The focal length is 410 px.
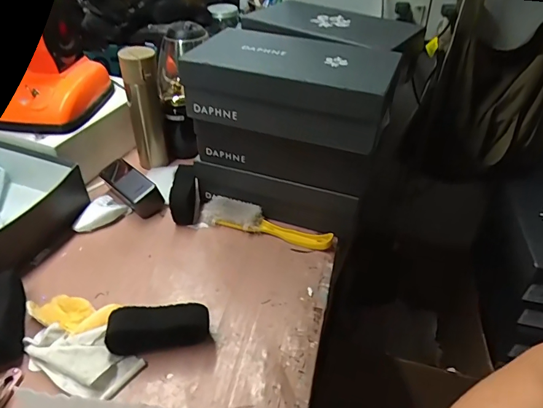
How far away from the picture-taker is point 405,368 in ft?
2.813

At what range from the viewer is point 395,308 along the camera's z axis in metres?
1.202

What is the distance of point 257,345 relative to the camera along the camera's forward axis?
0.554 meters

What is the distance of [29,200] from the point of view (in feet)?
2.511

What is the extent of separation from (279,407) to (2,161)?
0.659 meters

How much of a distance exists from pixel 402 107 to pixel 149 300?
2.049 feet

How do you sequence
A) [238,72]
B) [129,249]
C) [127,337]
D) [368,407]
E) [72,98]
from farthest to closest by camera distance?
[368,407] > [72,98] > [129,249] > [238,72] > [127,337]

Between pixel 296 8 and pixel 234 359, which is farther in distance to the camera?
pixel 296 8

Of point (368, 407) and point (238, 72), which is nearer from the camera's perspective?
point (238, 72)

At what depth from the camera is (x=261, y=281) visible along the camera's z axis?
0.647 metres

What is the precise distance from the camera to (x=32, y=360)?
52.1cm

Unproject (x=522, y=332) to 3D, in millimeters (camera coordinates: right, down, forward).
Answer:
(512, 261, 844)

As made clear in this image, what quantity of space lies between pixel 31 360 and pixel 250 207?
381 mm

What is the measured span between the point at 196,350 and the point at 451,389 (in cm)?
60.1

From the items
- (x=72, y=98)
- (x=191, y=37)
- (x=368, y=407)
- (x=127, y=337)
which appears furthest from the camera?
(x=368, y=407)

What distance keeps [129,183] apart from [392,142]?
0.603m

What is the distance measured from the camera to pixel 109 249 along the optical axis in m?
0.691

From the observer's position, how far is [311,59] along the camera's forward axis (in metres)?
0.620

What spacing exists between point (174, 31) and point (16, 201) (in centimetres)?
45.6

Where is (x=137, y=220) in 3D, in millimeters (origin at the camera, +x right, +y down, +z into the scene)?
(-239, 30, 740)

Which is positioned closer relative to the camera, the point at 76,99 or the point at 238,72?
the point at 238,72

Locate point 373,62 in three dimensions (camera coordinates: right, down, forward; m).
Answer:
(0.171, -0.238, 0.695)

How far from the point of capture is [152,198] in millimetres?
740
